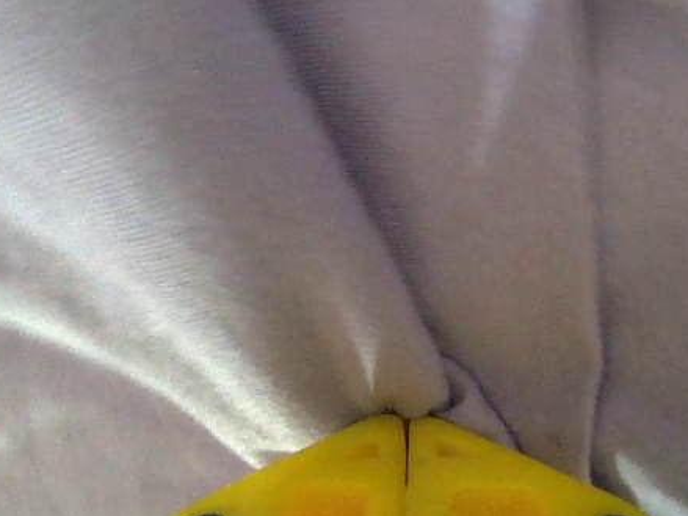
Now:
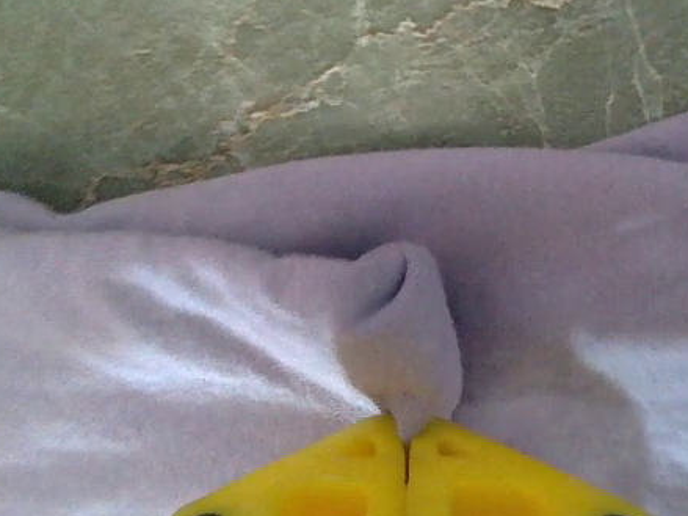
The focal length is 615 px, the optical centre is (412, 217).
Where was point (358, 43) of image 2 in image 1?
out of view
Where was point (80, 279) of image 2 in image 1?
out of view
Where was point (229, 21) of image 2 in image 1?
out of view
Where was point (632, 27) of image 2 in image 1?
out of view
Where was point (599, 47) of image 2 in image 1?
out of view
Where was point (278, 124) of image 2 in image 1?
out of view
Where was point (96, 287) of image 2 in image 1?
out of view
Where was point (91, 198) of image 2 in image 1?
out of view
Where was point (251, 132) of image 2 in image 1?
out of view
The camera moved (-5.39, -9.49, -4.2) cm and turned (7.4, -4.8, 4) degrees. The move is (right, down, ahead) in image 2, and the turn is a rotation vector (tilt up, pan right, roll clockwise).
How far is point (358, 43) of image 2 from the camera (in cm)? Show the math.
Same point in image 1: out of view, so can't triangulate
Depth by eye ≈ 9.9 cm
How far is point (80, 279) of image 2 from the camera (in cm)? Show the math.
Same point in image 1: out of view, so can't triangulate
Depth by eye ≈ 11.7 cm
